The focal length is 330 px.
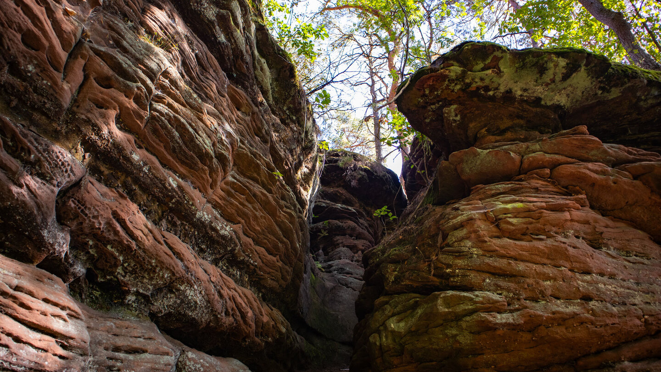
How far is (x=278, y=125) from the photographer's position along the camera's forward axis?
1087 cm

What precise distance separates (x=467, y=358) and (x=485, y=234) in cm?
246

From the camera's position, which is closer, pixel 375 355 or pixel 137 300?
pixel 137 300

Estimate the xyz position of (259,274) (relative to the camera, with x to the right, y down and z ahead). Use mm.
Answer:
(-1691, 2107, 7754)

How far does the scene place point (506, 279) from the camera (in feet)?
20.4

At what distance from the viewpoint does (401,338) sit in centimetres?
664

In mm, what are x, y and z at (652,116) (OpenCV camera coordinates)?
(8986, -1931, 9086)

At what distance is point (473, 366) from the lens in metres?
5.61

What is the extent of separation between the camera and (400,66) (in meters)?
10.9

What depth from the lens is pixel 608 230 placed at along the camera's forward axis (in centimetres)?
658

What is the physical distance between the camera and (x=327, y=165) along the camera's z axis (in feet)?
64.1

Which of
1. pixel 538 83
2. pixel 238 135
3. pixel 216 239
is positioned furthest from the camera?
pixel 538 83

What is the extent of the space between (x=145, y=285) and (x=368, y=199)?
16110 mm

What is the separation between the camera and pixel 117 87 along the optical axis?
15.5ft

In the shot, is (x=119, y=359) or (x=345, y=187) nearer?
(x=119, y=359)

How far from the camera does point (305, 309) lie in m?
10.5

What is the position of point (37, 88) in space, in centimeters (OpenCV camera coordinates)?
(-338, -112, 376)

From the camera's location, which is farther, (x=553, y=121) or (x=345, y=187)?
(x=345, y=187)

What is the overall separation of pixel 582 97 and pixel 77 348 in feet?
41.1

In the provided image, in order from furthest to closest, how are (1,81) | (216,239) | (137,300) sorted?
(216,239), (137,300), (1,81)

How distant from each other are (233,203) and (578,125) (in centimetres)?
1051

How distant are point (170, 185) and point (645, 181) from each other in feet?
30.7

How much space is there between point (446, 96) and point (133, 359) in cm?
1003
